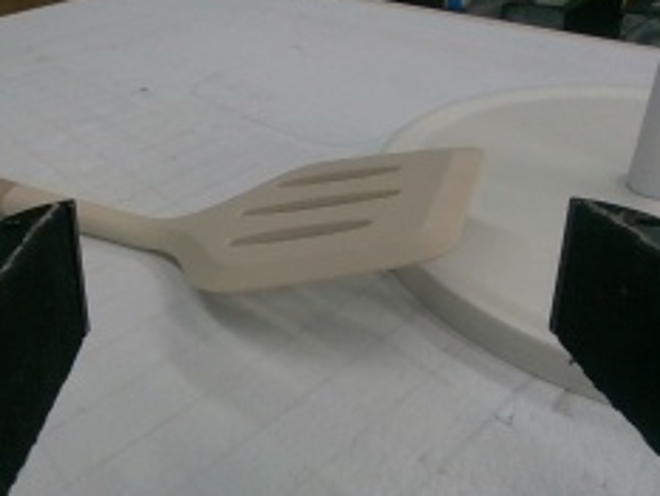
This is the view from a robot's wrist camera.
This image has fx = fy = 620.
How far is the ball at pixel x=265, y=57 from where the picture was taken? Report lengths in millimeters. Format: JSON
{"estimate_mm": null}
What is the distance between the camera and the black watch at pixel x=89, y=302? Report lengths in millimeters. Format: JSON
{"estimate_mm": null}
Is pixel x=446, y=313 in front of pixel x=582, y=310, as seen from the camera? Format: JSON
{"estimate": false}
Compute the depth of pixel x=188, y=199 in camera coordinates. Report lengths in millimeters. Format: JSON
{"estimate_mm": 265}
Measure how far the spatula at pixel x=222, y=219 and pixel x=228, y=290 are from each other. Report lengths in millimeters. Format: JSON
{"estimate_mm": 40}
